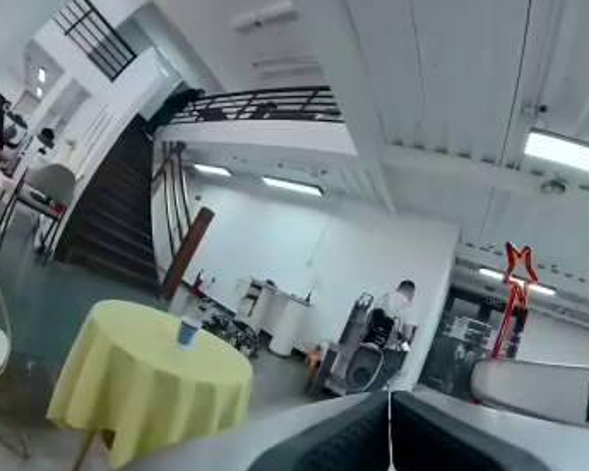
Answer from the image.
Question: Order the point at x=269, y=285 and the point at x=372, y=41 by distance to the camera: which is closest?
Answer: The nearer one is the point at x=372, y=41.

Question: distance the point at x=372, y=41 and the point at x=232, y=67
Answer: That's roughly 6.64m.

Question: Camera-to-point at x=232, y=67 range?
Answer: Looks like 6.95m.

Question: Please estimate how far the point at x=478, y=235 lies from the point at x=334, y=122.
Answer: They're about 2.43m apart.

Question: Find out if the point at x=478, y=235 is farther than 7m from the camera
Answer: no

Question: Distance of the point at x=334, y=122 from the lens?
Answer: Estimated at 3.00m.

